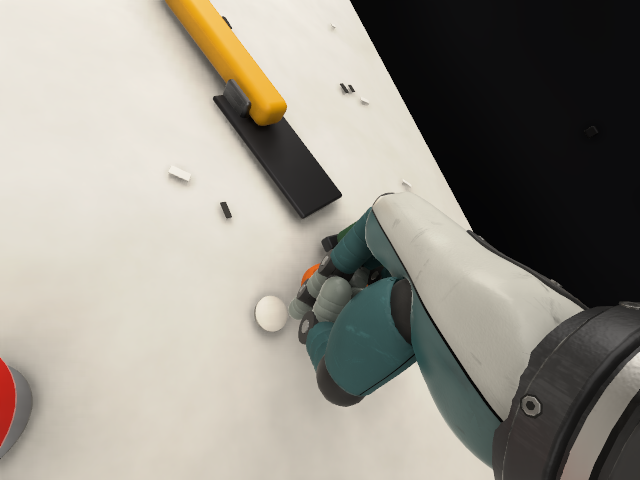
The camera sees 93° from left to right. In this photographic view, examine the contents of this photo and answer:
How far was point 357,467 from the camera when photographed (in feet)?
0.776

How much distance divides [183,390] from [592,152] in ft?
2.621

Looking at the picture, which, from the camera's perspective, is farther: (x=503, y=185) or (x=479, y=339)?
(x=503, y=185)

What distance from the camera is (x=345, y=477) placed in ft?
0.748

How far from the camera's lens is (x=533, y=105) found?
65.7 cm

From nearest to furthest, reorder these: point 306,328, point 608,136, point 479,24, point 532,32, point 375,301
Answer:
point 375,301
point 306,328
point 608,136
point 532,32
point 479,24

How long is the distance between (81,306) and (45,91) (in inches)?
6.17

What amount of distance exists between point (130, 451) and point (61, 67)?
0.876 ft

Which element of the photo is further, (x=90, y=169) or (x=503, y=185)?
(x=503, y=185)

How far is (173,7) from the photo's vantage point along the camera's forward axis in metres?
0.302

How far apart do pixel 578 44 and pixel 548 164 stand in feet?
0.745

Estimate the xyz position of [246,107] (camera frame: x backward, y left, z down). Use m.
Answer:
(-0.292, 0.071, -0.128)

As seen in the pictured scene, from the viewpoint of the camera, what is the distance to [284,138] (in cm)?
32.3

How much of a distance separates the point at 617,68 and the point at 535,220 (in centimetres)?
30.8

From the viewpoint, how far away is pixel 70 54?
23.4 centimetres

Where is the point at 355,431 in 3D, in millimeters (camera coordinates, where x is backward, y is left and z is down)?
(-248, -29, 157)

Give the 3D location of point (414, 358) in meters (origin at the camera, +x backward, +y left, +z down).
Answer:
(-0.098, -0.031, 0.038)

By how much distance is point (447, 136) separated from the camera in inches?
31.49

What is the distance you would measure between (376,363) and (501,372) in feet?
0.140

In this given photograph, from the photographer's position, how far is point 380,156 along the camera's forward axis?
443mm

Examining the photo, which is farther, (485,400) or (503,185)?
(503,185)

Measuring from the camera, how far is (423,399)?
0.305 metres

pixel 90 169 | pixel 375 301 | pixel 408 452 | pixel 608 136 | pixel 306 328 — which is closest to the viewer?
pixel 375 301
